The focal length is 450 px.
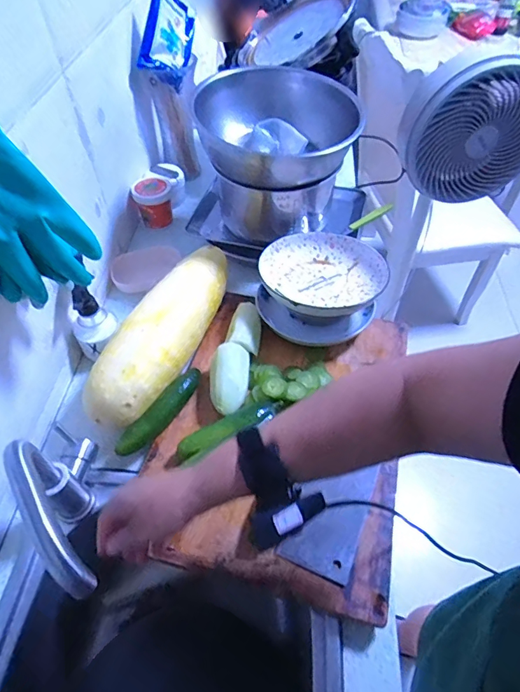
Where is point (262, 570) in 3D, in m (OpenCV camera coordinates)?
(0.003, 0.253, 0.508)

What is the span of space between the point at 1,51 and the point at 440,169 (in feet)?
2.543

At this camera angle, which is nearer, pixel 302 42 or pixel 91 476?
pixel 91 476

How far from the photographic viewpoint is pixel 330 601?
0.487m

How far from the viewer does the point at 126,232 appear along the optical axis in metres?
0.884

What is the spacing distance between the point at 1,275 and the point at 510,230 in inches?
67.06

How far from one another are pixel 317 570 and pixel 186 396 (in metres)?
0.279

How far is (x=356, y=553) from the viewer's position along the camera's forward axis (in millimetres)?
510

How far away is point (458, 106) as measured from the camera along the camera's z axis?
77.8 cm

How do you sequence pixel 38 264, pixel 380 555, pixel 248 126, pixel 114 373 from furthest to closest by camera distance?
pixel 248 126, pixel 114 373, pixel 380 555, pixel 38 264

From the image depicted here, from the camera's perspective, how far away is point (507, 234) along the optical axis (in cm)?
163.7

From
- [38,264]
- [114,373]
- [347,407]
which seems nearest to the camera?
[347,407]

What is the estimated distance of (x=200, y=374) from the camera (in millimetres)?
657

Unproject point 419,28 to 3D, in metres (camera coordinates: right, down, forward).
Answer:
(0.597, -1.196, 1.649)

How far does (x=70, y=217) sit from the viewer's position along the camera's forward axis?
449mm

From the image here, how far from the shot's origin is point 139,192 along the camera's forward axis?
892mm

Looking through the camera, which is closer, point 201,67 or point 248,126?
point 248,126

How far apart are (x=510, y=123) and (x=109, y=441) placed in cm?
87.5

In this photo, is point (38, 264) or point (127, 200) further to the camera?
point (127, 200)

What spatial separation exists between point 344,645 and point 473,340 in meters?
1.608

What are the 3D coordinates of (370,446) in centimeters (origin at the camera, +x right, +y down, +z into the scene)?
(9.6, 8.7, 38.7)

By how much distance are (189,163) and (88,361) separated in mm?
566

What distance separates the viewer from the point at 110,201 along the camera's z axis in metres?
0.805
